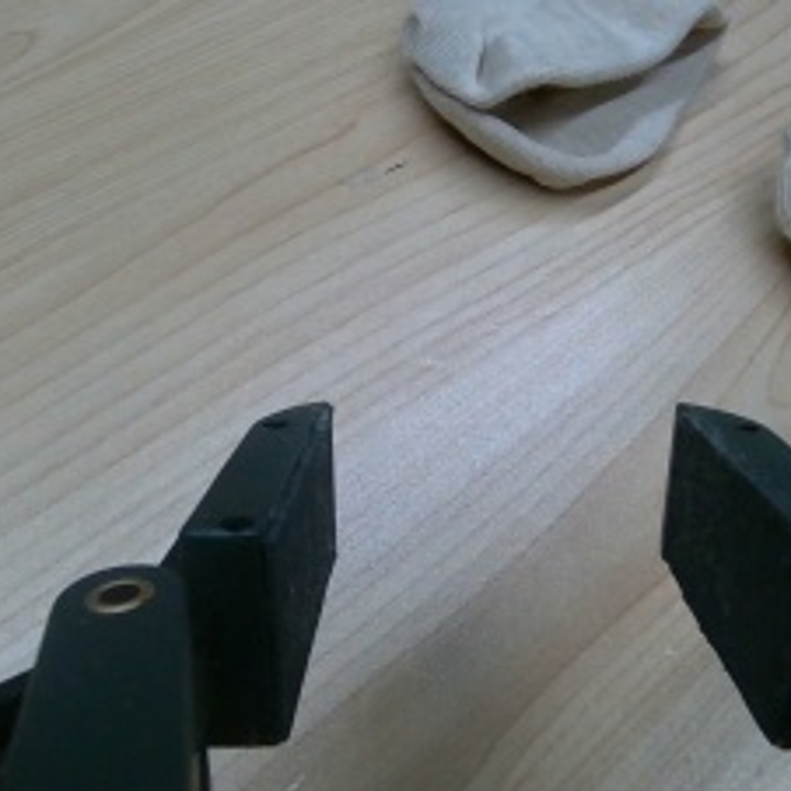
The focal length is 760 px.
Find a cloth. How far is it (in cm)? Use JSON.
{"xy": [561, 78], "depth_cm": 18.0}
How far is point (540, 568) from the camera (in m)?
0.140
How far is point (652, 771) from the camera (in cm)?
12.2
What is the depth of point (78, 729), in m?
0.053
